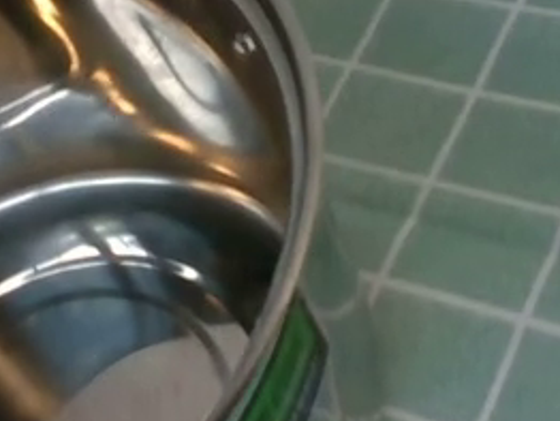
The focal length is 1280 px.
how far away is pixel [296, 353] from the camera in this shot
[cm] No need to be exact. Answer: Estimated at 28 cm.
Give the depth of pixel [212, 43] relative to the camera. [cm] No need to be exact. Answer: That's 37 cm.
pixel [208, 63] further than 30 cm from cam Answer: yep
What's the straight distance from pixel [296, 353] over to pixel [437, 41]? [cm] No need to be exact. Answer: Close to 22 cm.
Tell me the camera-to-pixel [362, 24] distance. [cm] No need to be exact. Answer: 49 cm, roughly.
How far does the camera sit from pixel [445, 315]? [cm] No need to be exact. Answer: Roughly 41 cm from the viewpoint.
